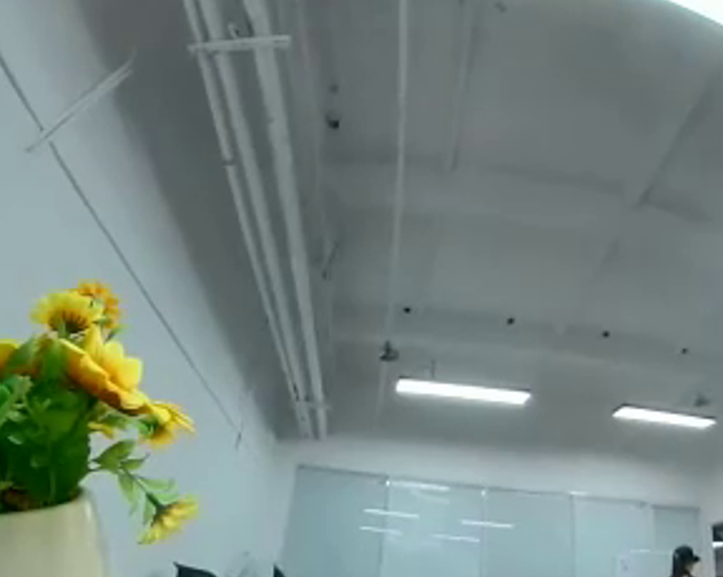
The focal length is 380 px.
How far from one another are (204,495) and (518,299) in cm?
339.7

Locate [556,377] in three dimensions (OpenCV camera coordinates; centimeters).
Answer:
(240.9, 94.8, 443.7)

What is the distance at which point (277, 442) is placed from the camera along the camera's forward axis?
397.4 cm

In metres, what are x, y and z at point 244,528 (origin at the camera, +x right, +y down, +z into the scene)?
(-0.994, 2.033, 2.691)

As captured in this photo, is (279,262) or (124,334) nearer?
(124,334)

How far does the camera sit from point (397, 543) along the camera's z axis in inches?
133.48

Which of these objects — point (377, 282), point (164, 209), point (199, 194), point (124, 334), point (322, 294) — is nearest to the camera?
point (124, 334)

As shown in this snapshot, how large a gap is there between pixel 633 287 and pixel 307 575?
4.387 meters

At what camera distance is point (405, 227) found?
3.426 meters

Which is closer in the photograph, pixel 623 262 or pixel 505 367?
pixel 623 262

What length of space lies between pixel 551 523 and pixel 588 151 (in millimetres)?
3728

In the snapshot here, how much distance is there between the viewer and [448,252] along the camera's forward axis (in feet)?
11.716

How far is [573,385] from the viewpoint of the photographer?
4.487 meters

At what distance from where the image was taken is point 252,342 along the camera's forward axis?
10.160 feet

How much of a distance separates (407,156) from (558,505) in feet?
13.194

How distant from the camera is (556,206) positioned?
3.109 metres

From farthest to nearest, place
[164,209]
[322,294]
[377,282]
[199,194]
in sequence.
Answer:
1. [377,282]
2. [322,294]
3. [199,194]
4. [164,209]

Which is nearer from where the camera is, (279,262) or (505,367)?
(279,262)

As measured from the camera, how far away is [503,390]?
3415mm

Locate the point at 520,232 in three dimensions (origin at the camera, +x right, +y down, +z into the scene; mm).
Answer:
(1343, -523, 3331)

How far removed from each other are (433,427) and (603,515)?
2412mm

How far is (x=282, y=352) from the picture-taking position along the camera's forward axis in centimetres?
287.7

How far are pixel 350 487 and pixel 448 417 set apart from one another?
1544 mm
